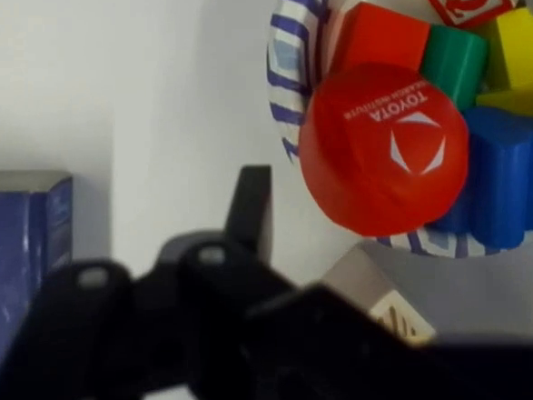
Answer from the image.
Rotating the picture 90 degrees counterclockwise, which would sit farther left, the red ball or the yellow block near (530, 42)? The yellow block
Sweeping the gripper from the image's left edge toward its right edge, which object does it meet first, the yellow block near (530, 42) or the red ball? The red ball
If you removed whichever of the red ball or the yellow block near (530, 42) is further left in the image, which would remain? The yellow block
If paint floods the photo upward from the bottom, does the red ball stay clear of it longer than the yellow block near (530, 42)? No
